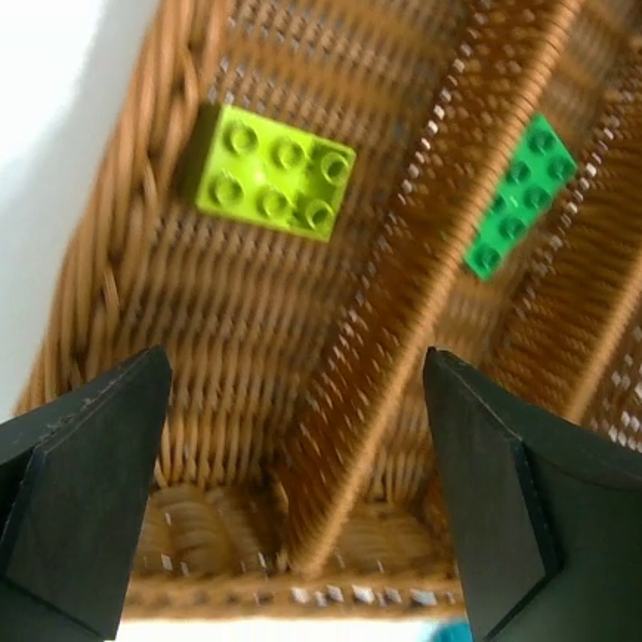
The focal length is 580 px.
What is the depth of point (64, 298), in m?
0.14
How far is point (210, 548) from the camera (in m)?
0.19
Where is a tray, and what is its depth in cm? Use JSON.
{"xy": [160, 95], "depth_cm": 12.9}
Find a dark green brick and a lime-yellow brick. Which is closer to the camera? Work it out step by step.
Dark green brick: pixel (519, 196), depth ≈ 23.4 cm
Lime-yellow brick: pixel (274, 172), depth ≈ 18.2 cm
Comparison: 18.2 < 23.4
Closer to the camera: lime-yellow brick
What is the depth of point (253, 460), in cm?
23.6
